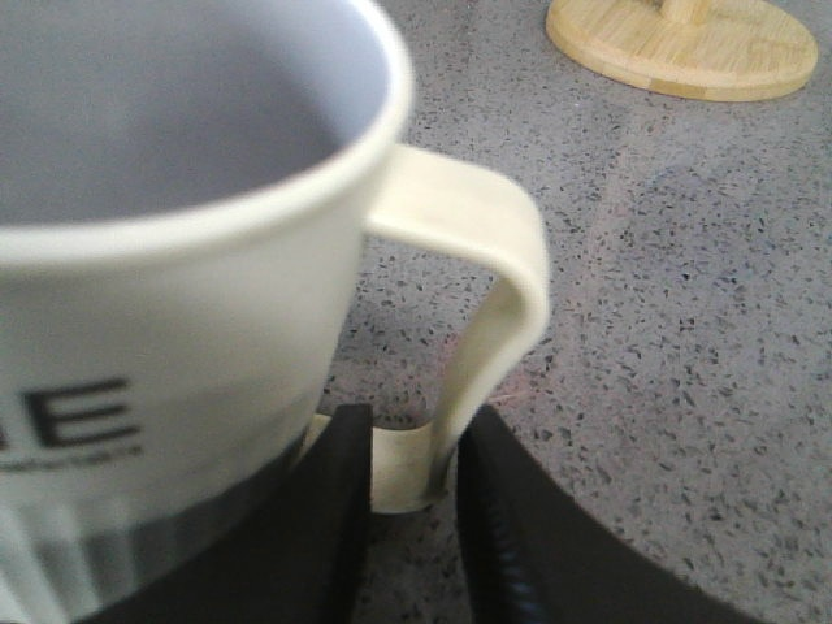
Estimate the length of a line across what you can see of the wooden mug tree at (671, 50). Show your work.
Real size: about 12.2 cm
Edge pixels: (562, 50), (817, 50)
Apparent size = 817 - 562 = 255 px
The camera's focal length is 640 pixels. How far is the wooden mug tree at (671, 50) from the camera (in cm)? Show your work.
Distance = focal length * real size / apparent size = 640 * 12.2 / 255 = 30.6 cm
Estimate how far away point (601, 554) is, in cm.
6.7
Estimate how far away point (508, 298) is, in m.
0.084
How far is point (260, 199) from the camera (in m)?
0.068
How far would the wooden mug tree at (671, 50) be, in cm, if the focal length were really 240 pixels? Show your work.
Distance = focal length * real size / apparent size = 240 * 12.2 / 255 = 11.5 cm
